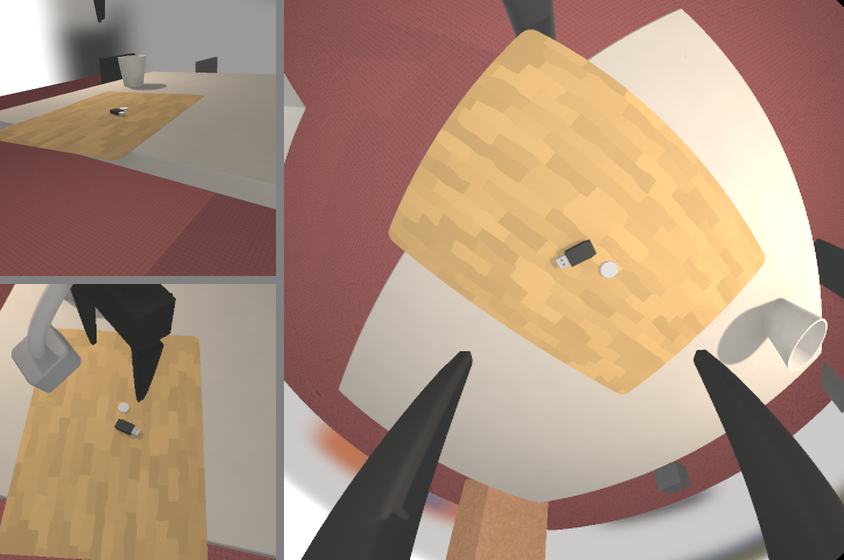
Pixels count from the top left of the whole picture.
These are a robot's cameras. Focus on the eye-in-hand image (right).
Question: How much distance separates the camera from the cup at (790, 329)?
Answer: ~23.2 centimetres

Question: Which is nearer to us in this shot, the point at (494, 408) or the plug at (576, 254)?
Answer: the plug at (576, 254)

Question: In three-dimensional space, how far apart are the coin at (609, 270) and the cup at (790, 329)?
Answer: ~27.7 centimetres

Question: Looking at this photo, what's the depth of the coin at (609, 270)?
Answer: ~27.1 centimetres

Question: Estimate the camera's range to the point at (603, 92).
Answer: ~19.6 centimetres

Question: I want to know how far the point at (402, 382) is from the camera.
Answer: ~36.3 centimetres

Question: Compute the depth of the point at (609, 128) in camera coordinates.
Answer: ~21.3 centimetres

